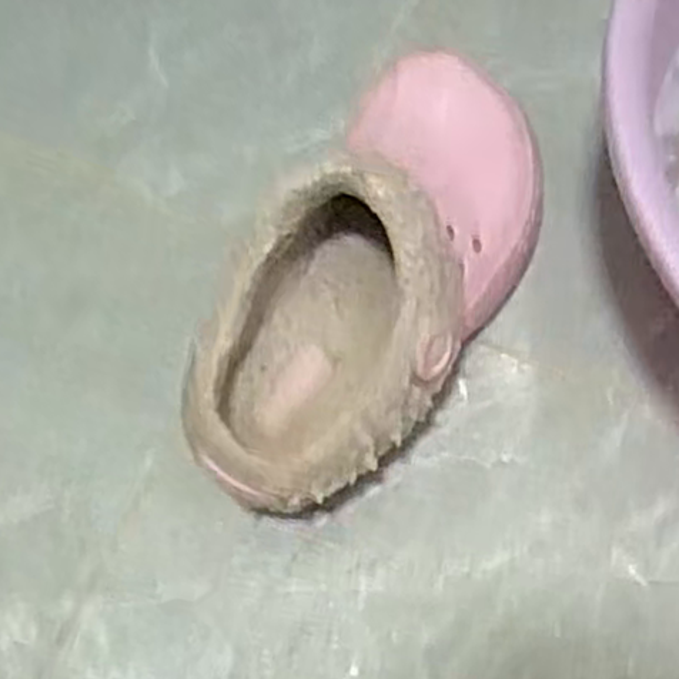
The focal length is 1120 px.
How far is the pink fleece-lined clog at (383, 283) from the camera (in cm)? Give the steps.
Edge pixels: (504, 89), (229, 493)
Actual size ≈ 22.5 cm
Size in the image = √((504 - 229)² + (493 - 89)²) = 489 px
Distance from the camera = focal length × actual size / size in the image = 1120 × 22.5 / 489 = 51.5 cm
